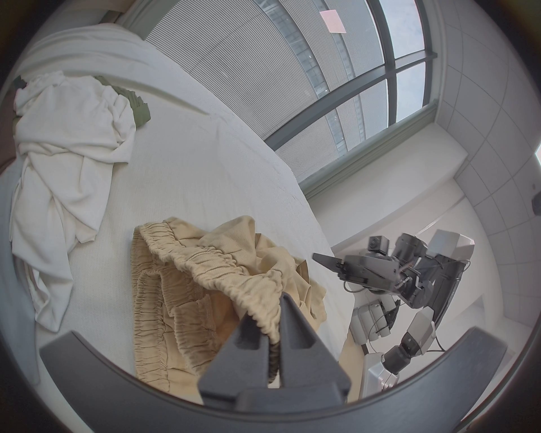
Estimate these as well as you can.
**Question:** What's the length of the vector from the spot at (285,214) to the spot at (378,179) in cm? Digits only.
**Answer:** 188.0

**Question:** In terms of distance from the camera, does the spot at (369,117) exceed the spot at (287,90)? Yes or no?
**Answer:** Yes.

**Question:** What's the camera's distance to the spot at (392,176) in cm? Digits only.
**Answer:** 157.9

